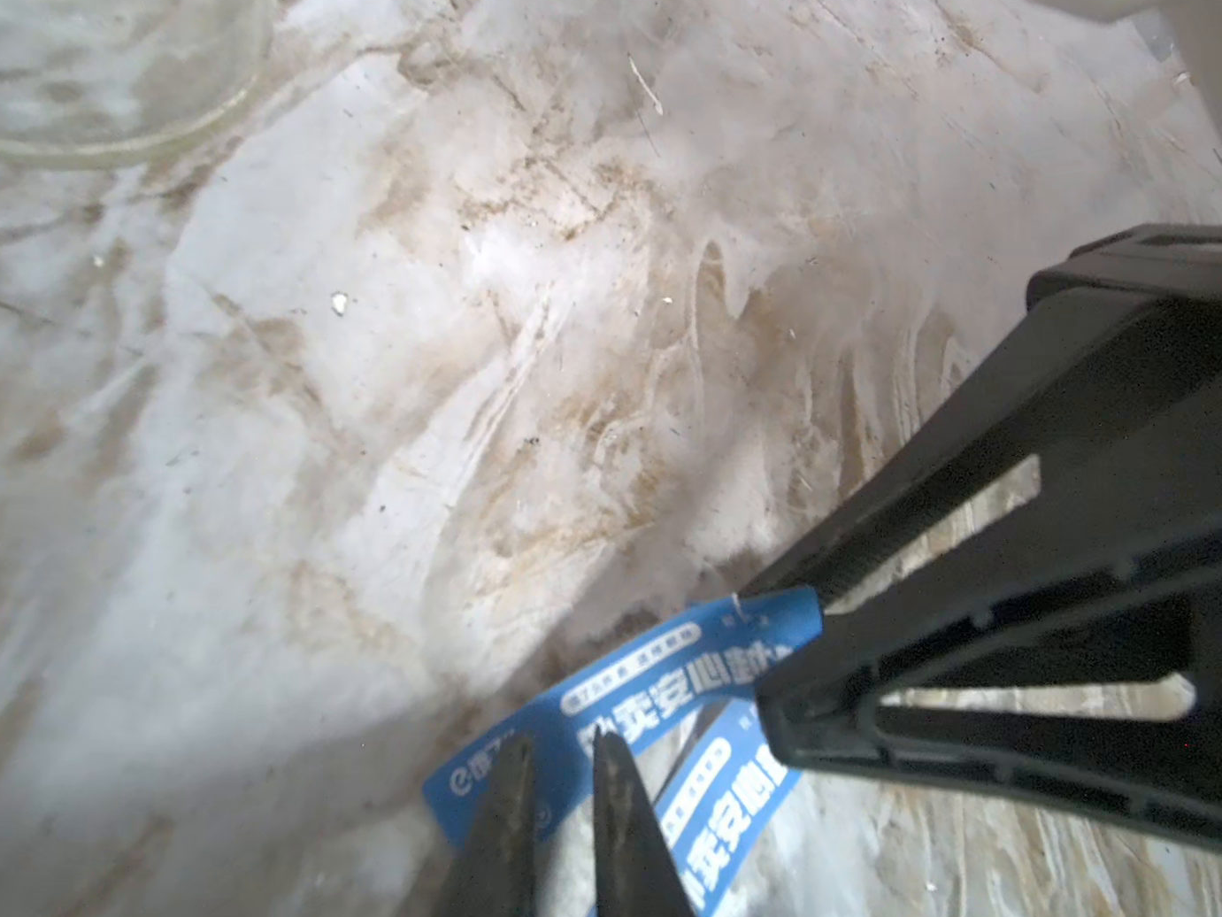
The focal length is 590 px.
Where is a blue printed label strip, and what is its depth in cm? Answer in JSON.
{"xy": [698, 660], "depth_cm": 10.5}
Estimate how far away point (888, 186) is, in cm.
20.7
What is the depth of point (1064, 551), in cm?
7.0
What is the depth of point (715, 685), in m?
0.106
